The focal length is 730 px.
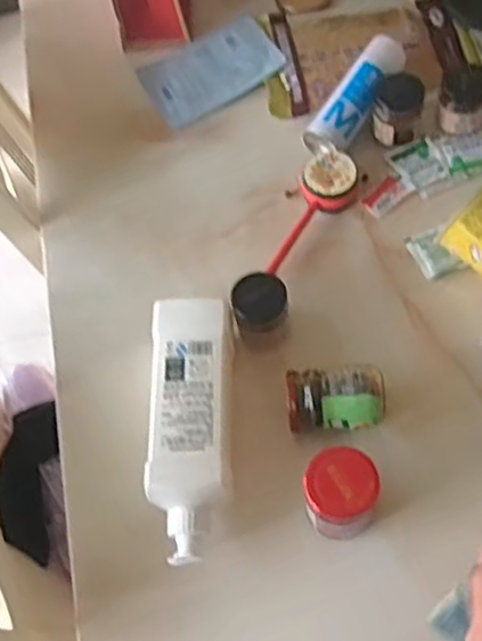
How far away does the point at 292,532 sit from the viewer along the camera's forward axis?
714 millimetres

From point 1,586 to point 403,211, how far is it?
59.8 centimetres

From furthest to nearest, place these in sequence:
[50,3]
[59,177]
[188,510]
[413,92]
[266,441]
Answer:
[50,3] > [59,177] > [413,92] > [266,441] > [188,510]

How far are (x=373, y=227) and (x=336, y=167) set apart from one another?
0.080 m

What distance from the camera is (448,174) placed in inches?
34.88

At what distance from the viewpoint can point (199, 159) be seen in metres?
0.958

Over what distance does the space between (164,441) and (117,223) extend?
0.336m

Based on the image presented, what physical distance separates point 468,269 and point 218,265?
11.27 inches

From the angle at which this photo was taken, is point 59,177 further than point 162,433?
Yes

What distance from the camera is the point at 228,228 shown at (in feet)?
2.924

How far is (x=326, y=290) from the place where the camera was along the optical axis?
0.831 metres

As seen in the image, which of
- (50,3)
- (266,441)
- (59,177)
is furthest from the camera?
(50,3)

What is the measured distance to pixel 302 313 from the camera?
81.8cm

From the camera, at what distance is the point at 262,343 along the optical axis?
80.9 centimetres

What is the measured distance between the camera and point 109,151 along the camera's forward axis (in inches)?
38.58

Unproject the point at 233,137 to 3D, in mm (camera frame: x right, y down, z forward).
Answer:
(-8, -231, 963)

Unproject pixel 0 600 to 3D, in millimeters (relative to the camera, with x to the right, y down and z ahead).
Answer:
(-226, 265, 683)

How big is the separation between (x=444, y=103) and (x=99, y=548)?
24.99 inches

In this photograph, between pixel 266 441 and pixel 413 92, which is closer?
pixel 266 441

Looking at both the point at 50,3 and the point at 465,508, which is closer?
the point at 465,508

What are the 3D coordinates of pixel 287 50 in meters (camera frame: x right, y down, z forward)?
(0.063, -0.346, 0.984)

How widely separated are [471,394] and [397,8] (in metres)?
0.560

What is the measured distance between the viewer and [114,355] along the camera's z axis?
0.806m
